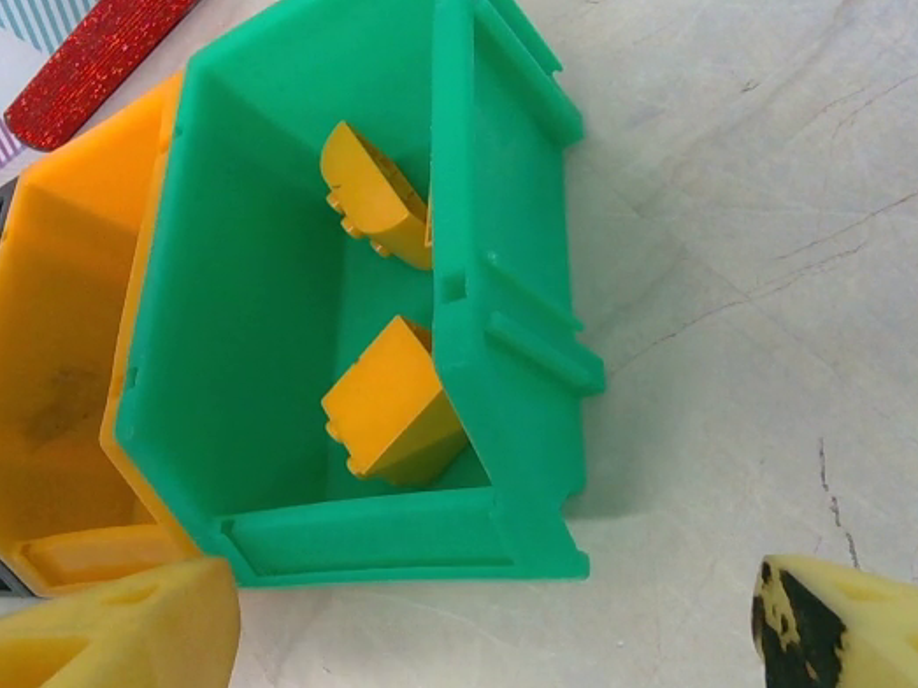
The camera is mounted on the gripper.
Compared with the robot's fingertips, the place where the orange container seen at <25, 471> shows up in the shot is higher.
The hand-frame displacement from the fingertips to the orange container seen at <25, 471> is 19cm to the left, 10cm down and 15cm forward.
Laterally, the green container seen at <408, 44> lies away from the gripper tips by 3cm to the left.
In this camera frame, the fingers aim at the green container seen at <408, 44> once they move up.
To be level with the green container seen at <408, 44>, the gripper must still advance 18cm.
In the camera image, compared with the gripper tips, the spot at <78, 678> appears lower.
